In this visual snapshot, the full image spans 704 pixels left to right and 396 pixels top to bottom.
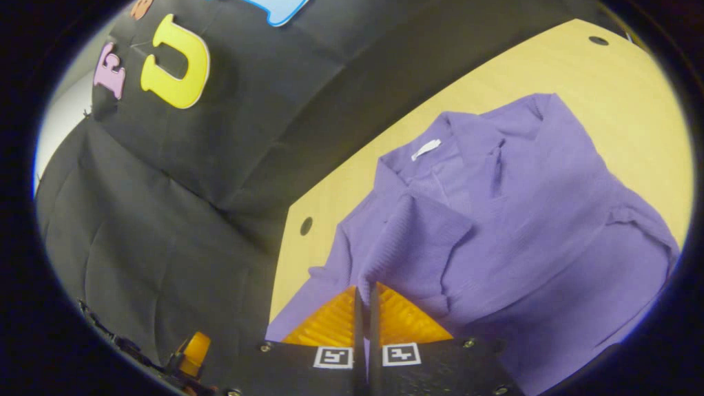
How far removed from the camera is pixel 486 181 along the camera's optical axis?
8.33 inches

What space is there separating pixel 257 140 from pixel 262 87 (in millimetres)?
165

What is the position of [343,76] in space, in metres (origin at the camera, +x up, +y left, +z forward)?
(0.271, 0.020, 0.375)

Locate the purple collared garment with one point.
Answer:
(508, 226)

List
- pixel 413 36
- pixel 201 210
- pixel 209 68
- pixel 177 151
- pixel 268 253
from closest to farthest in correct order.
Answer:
pixel 413 36 → pixel 209 68 → pixel 177 151 → pixel 201 210 → pixel 268 253

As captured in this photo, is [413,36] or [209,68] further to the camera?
[209,68]

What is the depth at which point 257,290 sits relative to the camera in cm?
89.5

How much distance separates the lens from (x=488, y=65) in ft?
1.045

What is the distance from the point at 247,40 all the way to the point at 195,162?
460 mm

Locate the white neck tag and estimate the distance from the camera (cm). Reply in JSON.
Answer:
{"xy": [426, 149], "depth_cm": 33.5}

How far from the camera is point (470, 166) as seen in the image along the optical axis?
246 millimetres

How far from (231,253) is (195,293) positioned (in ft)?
1.478

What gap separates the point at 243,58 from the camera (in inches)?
13.28

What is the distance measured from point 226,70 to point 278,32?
0.159 metres

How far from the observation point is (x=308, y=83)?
39.1 cm

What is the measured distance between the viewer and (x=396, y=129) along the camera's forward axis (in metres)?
0.454

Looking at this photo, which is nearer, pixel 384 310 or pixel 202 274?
pixel 384 310

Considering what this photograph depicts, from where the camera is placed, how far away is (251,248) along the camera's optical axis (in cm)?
81.3

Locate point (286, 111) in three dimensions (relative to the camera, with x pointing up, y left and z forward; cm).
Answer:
(21.9, 15.0, 44.8)
